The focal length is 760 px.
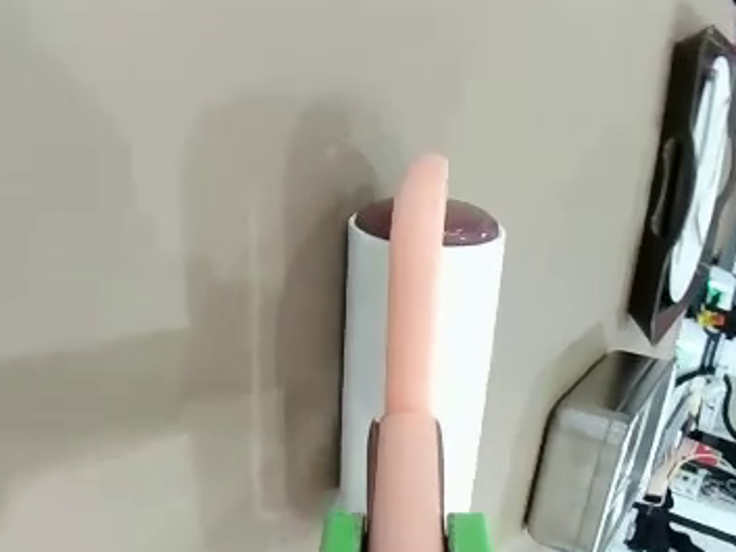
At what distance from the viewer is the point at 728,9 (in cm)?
81.1

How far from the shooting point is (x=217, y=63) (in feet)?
0.542

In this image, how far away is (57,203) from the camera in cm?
13.7

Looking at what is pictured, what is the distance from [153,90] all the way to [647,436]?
1.804 ft

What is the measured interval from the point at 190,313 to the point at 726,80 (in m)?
0.726

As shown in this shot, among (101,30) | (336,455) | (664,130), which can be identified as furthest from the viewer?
(664,130)

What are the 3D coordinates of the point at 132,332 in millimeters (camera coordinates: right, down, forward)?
(-52, 12, 163)

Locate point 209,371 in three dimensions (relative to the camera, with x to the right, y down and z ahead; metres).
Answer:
(-0.040, 0.024, 0.189)

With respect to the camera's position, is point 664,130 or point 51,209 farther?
point 664,130

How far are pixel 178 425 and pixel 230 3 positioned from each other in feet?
0.335

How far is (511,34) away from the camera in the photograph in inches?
11.60

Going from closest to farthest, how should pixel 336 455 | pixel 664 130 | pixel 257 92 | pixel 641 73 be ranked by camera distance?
pixel 257 92
pixel 336 455
pixel 641 73
pixel 664 130

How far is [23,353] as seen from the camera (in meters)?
0.138

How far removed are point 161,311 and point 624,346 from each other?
578 mm

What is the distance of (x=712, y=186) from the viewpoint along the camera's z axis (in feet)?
2.594

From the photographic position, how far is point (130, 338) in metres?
0.162

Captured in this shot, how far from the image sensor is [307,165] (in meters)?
0.203

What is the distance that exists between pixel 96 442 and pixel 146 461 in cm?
1.9

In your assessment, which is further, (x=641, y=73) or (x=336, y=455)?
(x=641, y=73)

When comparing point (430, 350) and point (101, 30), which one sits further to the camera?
point (430, 350)

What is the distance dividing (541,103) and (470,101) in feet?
0.250

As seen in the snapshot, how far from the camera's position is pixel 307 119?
0.651ft

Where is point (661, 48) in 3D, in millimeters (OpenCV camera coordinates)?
(222, -178, 536)
